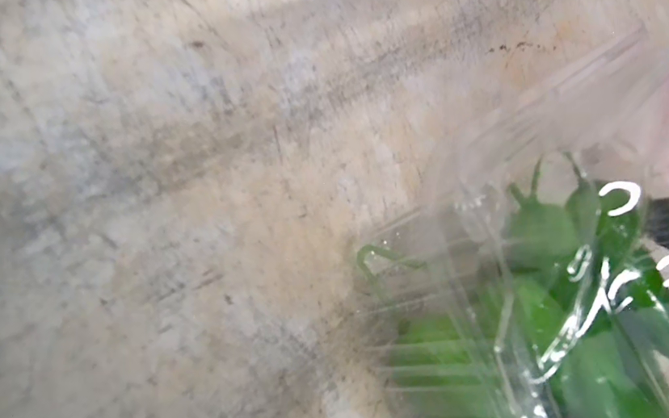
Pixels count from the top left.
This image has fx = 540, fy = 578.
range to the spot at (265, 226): 0.14 m
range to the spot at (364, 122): 0.17 m
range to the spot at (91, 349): 0.11 m
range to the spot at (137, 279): 0.12 m
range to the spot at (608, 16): 0.31 m
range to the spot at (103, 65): 0.13 m
